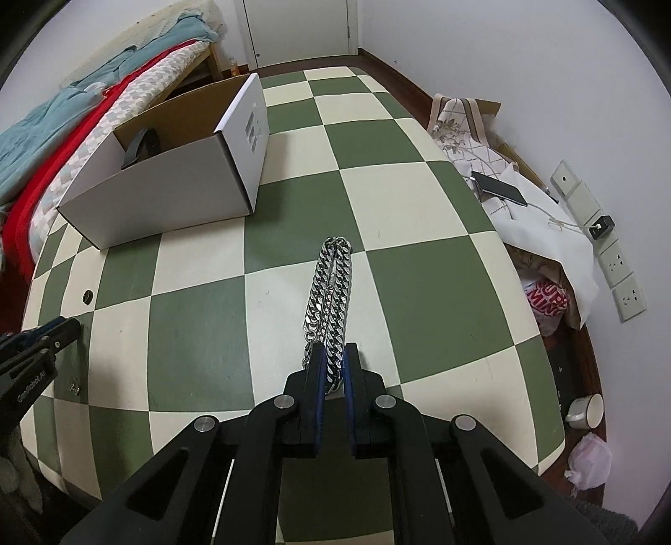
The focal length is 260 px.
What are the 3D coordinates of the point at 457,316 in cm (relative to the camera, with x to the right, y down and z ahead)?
(7.1, 1.8, 13.5)

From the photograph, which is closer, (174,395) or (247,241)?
(174,395)

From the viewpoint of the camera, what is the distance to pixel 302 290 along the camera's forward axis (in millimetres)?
147

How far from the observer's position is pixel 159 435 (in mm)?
110

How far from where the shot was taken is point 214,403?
0.394ft

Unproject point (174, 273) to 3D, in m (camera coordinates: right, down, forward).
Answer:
(-0.113, -0.009, 0.158)

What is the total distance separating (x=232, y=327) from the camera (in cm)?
13.9

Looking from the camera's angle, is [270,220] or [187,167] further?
[270,220]

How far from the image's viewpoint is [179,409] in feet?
0.386

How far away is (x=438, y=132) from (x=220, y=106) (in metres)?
0.578

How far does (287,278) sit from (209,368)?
70 millimetres

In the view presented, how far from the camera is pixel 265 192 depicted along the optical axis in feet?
0.606

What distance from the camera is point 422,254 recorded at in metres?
0.154

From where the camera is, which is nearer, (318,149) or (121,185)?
(121,185)

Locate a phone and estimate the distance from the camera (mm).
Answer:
[499,188], 496 mm

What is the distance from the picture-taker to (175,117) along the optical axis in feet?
0.592

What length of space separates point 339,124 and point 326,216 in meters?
0.129

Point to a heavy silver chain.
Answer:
(330,289)

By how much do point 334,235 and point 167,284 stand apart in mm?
121
